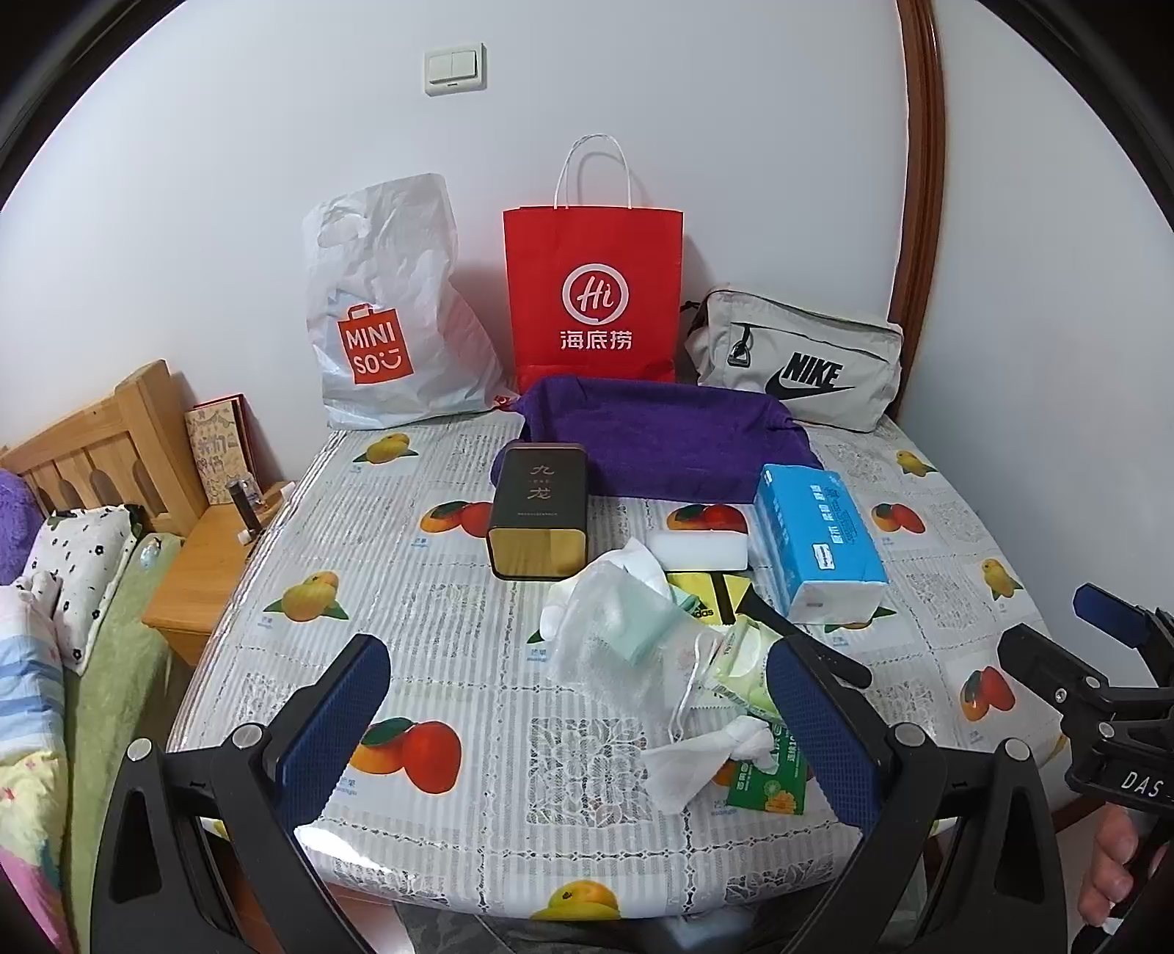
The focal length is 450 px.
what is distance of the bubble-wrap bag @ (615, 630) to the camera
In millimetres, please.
It's 295 millimetres away.
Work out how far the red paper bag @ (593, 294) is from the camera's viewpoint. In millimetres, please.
Around 536 millimetres.
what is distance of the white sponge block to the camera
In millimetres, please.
That's 351 millimetres.
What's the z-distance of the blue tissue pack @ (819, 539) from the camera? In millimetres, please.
336 millimetres from the camera.
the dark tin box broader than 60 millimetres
yes
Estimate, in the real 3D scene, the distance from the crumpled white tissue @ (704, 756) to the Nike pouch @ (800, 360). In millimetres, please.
About 539 millimetres, straight-line.
